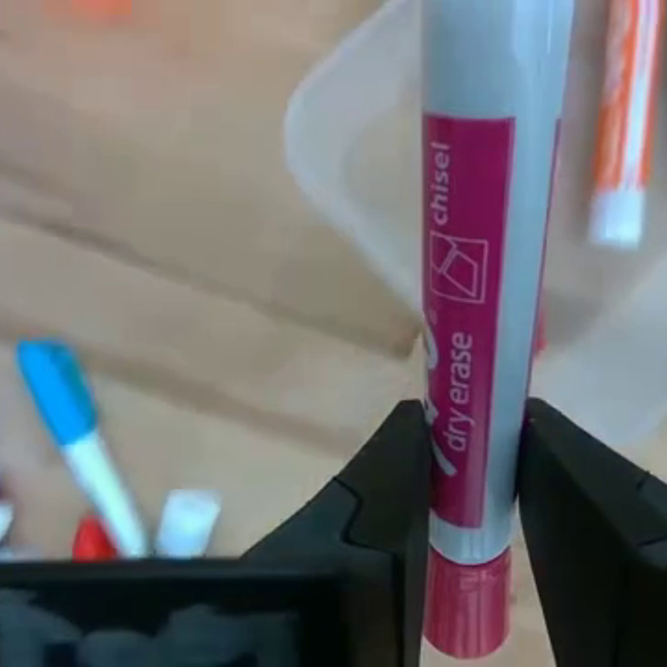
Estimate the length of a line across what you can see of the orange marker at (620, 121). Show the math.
Real size ≈ 1.8 cm
Edge pixels: (598, 120), (650, 124)
Apparent size = √((650 - 598)² + (124 - 120)²) = 52 px
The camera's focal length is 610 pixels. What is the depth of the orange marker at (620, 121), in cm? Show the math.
Depth = focal length × real size / apparent size = 610 × 1.8 / 52 = 21.1 cm
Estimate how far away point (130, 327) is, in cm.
21.4
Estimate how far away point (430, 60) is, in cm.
7.2
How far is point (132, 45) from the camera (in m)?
0.199
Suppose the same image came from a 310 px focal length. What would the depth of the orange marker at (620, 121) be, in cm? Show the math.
Depth = focal length × real size / apparent size = 310 × 1.8 / 52 = 10.7 cm
